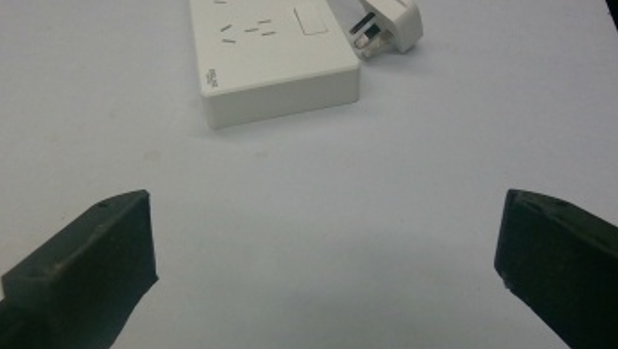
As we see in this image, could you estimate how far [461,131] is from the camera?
0.210 m

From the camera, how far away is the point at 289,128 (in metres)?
0.212

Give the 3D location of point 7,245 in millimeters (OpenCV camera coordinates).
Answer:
(-138, 33, 168)

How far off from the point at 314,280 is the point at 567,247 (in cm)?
9.9

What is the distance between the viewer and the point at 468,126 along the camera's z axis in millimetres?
212

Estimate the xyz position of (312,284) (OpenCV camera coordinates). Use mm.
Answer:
(1, 45, 157)

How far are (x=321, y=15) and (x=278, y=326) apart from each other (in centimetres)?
18.0

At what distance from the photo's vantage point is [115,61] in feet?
0.829

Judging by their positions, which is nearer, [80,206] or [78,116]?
[80,206]

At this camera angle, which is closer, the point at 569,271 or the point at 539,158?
the point at 569,271

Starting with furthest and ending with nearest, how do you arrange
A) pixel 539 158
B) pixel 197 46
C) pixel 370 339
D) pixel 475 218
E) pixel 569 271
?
pixel 197 46 > pixel 539 158 > pixel 475 218 > pixel 370 339 > pixel 569 271

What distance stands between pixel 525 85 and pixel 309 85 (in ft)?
0.422

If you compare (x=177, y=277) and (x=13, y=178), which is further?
(x=13, y=178)

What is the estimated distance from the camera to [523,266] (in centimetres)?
8.9

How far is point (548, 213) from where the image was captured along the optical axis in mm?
82

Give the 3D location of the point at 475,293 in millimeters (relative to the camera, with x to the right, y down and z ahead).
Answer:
(66, 47, 155)

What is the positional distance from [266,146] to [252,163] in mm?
14

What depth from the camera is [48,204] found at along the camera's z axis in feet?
0.595

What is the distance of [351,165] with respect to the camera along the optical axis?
19.6cm

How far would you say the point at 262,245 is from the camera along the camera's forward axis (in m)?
0.168

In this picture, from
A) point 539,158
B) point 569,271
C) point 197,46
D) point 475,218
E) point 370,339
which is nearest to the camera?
point 569,271

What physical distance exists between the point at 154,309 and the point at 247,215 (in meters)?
0.056

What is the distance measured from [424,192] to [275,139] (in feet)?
0.265
